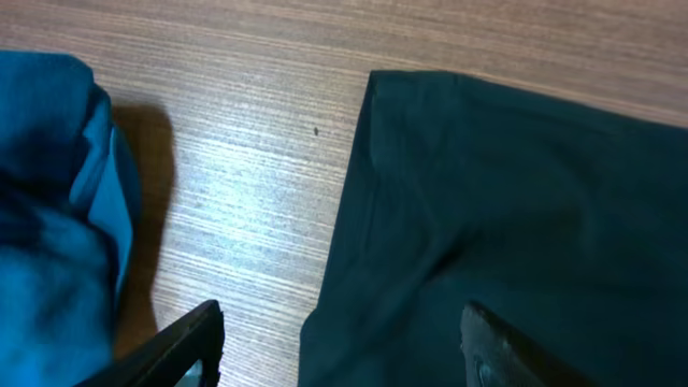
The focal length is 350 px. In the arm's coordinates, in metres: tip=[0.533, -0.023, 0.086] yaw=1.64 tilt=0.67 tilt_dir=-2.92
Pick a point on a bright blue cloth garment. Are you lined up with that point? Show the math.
Bright blue cloth garment: at (70, 191)
Where the gripper would land if it went straight down: (363, 293)
Gap right in the image ≈ -0.153 m
Gap up in the image ≈ 0.050 m
Image right, in the arm's axes = (cos(yaw), sin(yaw)) = (cos(1.64), sin(1.64)) = (-0.069, 0.998)
Image up, in the arm's axes = (-sin(yaw), cos(yaw)) = (-0.998, -0.069)
Move = gap right × image right + gap up × image up = -0.153 × (-0.069, 0.998) + 0.050 × (-0.998, -0.069) = (-0.039, -0.156) m
New position = tip + move = (0.533, -0.023) + (-0.039, -0.156) = (0.494, -0.179) m
Length of the move = √((-0.039)² + (-0.156)²) = 0.161 m
Lined up (within 0.02 m)? 0.161 ≥ 0.02, so no
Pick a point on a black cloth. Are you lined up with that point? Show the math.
Black cloth: at (514, 204)
Where the gripper would land if it went straight down: (363, 293)
Gap right in the image ≈ 0.079 m
Gap up in the image ≈ 0.046 m
Image right, in the arm's axes = (cos(yaw), sin(yaw)) = (cos(1.64), sin(1.64)) = (-0.069, 0.998)
Image up, in the arm's axes = (-sin(yaw), cos(yaw)) = (-0.998, -0.069)
Move = gap right × image right + gap up × image up = 0.079 × (-0.069, 0.998) + 0.046 × (-0.998, -0.069) = (-0.051, 0.076) m
New position = tip + move = (0.533, -0.023) + (-0.051, 0.076) = (0.482, 0.053) m
Length of the move = √((-0.051)² + 0.076²) = 0.092 m
Lined up (within 0.02 m)? 0.092 ≥ 0.02, so no
